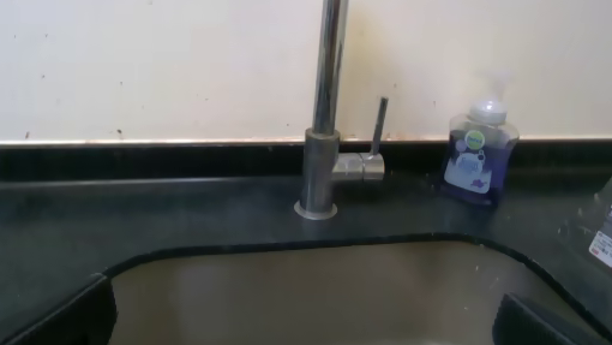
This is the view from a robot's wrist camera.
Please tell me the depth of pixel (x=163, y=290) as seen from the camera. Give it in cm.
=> Estimated at 37cm.
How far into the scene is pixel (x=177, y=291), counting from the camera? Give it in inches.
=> 15in or so.
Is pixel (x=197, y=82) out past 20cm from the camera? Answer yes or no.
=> yes
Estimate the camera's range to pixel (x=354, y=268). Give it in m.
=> Maybe 0.40m.
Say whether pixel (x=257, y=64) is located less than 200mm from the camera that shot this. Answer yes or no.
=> no
